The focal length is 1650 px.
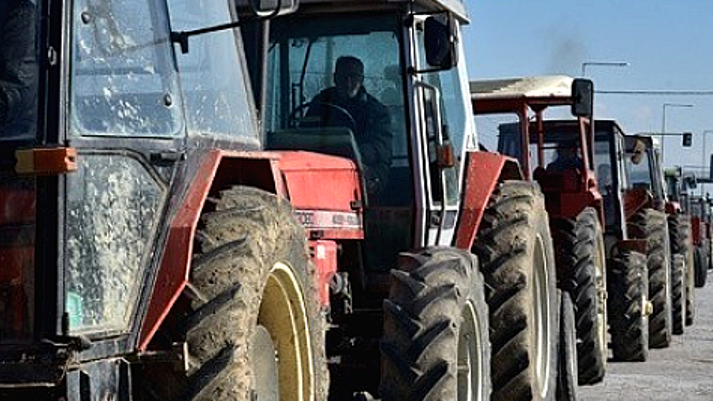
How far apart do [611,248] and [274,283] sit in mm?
11718

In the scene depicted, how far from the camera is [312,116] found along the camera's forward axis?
32.5 ft

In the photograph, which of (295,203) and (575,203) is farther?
(575,203)

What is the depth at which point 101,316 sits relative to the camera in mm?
5517

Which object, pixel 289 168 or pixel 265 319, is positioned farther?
pixel 289 168

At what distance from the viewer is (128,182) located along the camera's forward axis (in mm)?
5686

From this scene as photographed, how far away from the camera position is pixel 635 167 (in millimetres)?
23769

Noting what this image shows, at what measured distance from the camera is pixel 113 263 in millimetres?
5600

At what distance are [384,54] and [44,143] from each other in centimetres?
495

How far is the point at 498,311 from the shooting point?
10183 millimetres

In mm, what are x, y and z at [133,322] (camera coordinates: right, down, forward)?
(-776, 424, 5698)

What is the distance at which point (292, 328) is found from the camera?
681cm

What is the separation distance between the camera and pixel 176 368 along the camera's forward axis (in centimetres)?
574

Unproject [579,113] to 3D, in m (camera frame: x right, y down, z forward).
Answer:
(2.12, -0.83, 15.84)

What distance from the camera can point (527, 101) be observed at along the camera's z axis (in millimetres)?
15574

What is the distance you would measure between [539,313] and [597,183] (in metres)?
7.15

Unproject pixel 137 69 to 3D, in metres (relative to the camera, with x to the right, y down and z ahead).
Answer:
(-0.77, -0.46, 5.77)

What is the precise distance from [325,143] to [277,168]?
2.88m

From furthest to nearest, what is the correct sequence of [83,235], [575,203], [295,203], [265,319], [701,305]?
[701,305] > [575,203] > [295,203] > [265,319] > [83,235]

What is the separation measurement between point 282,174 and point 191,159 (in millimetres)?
1116

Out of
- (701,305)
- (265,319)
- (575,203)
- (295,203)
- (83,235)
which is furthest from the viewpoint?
(701,305)

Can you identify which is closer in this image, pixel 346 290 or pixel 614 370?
pixel 346 290

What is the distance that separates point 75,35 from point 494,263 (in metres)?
5.28
